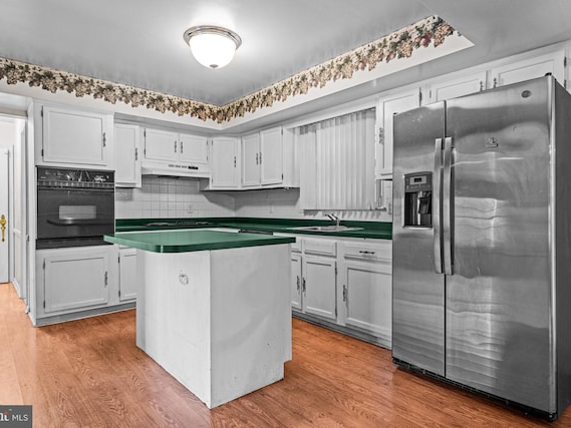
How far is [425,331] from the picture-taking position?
242 cm

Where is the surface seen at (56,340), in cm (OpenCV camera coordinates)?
(-197, 109, 324)

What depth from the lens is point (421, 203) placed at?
248cm

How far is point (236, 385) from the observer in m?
2.22

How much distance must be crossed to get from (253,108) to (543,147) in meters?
3.23

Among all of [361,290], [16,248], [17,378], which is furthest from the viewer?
[16,248]

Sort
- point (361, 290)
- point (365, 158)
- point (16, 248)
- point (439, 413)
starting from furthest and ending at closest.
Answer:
1. point (16, 248)
2. point (365, 158)
3. point (361, 290)
4. point (439, 413)

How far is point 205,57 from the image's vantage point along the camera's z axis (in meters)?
2.91

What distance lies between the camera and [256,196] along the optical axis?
5.40 meters

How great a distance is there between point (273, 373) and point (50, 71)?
3.58 metres

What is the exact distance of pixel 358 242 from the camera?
3217 millimetres

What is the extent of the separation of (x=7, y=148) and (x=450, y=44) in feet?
20.0

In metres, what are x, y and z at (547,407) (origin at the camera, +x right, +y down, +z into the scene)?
(1.34, 0.99, 1.94)

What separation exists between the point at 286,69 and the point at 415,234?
222cm

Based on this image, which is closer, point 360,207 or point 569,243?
point 569,243

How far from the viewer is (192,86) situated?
4.30 meters

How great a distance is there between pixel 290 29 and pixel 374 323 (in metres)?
2.43

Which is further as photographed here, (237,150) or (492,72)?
(237,150)

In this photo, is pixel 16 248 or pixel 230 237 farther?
pixel 16 248

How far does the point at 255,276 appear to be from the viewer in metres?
2.30

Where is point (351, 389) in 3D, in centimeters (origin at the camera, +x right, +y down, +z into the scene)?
(41, 109, 234)

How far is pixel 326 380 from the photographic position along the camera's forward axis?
246 centimetres

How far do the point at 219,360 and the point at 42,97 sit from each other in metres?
3.21
